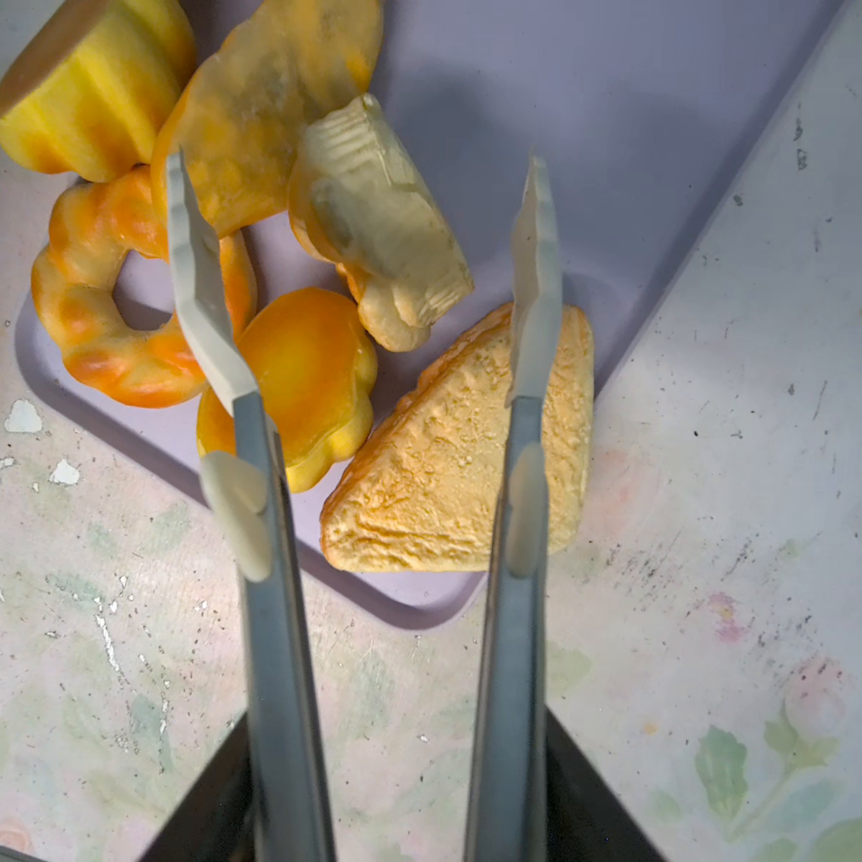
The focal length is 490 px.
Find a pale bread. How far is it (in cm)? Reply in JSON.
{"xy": [381, 216], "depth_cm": 16.1}
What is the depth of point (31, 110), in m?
0.176
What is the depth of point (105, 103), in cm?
18.0
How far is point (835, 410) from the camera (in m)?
0.243
